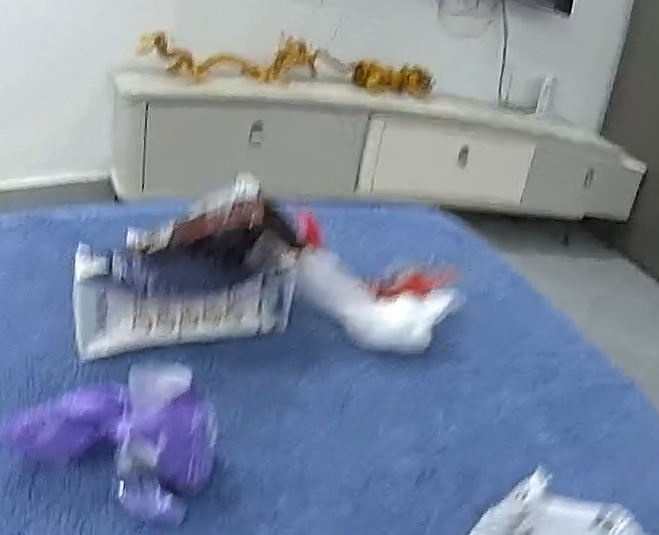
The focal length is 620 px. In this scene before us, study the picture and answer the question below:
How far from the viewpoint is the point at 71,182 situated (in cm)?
168.2

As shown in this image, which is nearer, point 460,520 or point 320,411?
point 460,520

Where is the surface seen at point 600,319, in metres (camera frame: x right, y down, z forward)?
(0.791, 0.112, 1.677)

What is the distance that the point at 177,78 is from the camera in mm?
1525

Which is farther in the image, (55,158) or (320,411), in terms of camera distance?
(55,158)

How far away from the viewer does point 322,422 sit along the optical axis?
0.314 m

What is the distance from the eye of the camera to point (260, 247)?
36.6cm

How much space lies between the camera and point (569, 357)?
1.424 feet

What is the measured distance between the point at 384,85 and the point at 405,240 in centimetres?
132.0

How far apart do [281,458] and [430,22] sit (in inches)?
73.85

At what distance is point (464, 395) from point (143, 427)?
20.5 cm

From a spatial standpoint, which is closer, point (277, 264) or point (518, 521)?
point (518, 521)

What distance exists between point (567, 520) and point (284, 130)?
142.5 cm

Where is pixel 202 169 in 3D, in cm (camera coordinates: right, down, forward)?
(-31.1, -25.6, 152.5)

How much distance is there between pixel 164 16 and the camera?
157.2 centimetres

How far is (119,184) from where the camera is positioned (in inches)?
59.38

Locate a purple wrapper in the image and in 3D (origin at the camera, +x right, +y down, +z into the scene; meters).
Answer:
(131,435), at (-0.080, 0.066, 0.230)

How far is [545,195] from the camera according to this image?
2.021 metres
